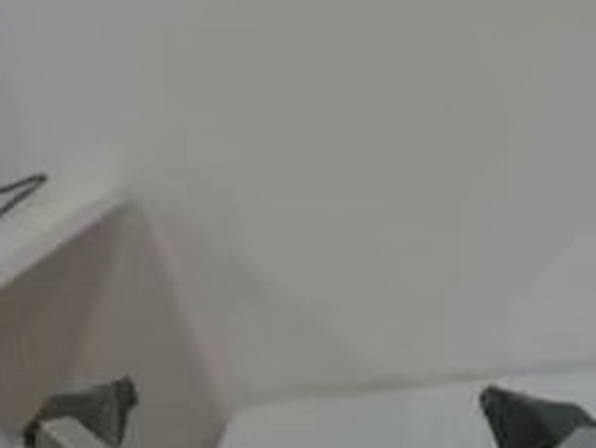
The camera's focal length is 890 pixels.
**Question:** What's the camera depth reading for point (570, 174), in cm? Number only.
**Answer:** 68.9

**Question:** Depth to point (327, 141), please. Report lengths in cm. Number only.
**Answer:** 71.7

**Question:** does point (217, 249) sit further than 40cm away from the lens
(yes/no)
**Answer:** yes

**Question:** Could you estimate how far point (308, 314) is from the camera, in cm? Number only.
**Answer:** 75.4

